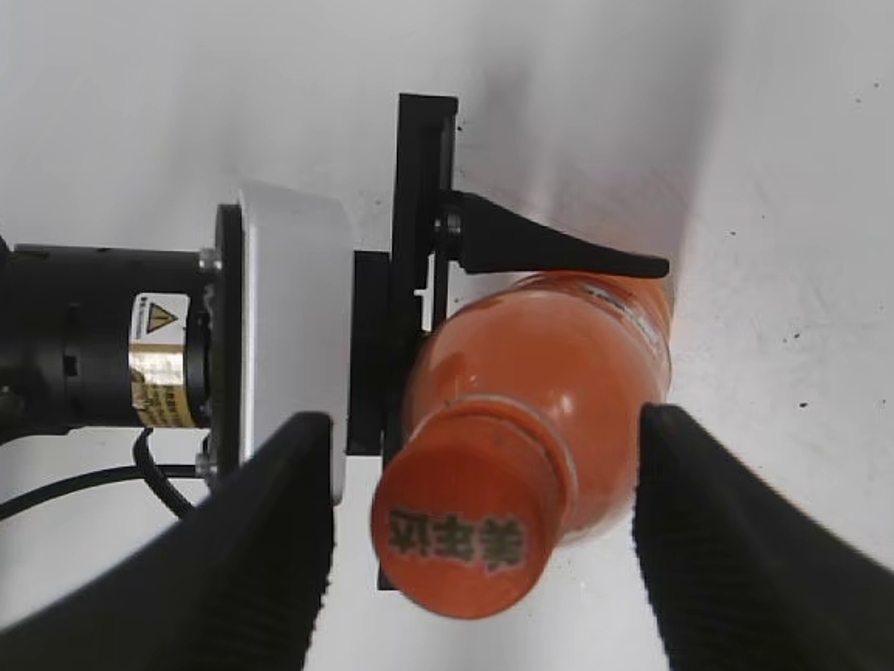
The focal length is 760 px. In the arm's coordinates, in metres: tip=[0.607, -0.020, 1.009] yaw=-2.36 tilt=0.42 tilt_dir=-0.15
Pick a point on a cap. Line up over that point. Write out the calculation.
Cap: at (462, 530)
Where the gripper would land: (485, 469)
Gap right in the picture ≈ -0.001 m
Gap up in the picture ≈ -0.006 m
Picture right, in the arm's axes = (cos(yaw), sin(yaw)) = (cos(-2.36), sin(-2.36)) = (-0.710, -0.704)
Picture up, in the arm's axes = (-sin(yaw), cos(yaw)) = (0.704, -0.710)
Move = gap right * picture right + gap up * picture up = -0.001 * (-0.710, -0.704) + (-0.006) * (0.704, -0.710) = (-0.004, 0.005) m
Goal = tip + move = (0.607, -0.020) + (-0.004, 0.005) = (0.603, -0.015) m
Distance to move = sqrt((-0.004)^2 + 0.005^2) = 0.006 m
Lined up before the move (within 0.02 m)? 0.006 < 0.02, so yes
